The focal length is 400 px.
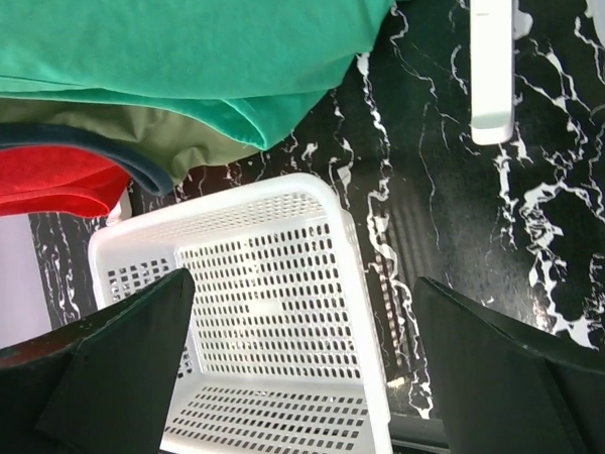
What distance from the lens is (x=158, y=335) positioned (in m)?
0.113

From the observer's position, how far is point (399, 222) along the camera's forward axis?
0.379 m

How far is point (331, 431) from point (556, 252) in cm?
25.7

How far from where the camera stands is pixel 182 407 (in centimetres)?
50.3

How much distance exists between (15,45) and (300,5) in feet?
0.590

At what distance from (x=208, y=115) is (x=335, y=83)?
12.7 cm

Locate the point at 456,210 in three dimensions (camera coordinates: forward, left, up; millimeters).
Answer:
(351, -137, 15)

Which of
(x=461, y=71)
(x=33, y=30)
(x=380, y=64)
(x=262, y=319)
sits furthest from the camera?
(x=262, y=319)

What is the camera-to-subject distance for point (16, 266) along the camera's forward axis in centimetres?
78.2

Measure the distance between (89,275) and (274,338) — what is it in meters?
0.395

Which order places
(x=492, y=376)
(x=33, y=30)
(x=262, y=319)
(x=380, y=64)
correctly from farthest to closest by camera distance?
(x=262, y=319), (x=380, y=64), (x=33, y=30), (x=492, y=376)

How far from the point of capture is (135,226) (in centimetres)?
42.1

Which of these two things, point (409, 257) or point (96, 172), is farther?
point (96, 172)

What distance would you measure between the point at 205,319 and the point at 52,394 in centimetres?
48.0

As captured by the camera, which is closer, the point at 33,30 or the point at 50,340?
the point at 50,340

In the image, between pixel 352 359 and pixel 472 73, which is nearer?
pixel 472 73

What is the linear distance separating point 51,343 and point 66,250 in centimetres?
72.8

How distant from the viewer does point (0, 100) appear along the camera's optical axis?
0.951 ft

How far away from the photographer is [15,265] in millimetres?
782

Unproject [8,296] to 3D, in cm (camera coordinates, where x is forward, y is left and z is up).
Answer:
(76.7, 57.8, -13.6)

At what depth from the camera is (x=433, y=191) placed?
359 millimetres

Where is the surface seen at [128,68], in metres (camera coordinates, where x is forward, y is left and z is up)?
(0.188, 0.083, 0.076)

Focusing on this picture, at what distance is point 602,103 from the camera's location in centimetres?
28.7
